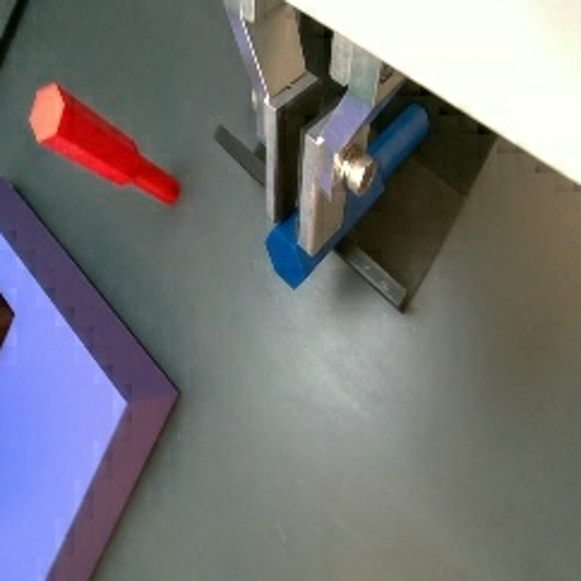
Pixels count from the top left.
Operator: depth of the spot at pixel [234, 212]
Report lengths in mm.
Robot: Estimated at 254 mm.
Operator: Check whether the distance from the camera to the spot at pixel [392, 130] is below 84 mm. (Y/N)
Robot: N.
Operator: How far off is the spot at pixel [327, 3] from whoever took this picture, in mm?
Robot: It's about 78 mm away.
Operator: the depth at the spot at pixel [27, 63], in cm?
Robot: Depth: 33.2 cm.
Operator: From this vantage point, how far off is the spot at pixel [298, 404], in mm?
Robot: Roughly 230 mm from the viewpoint.
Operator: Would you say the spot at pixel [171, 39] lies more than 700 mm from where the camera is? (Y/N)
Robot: N.
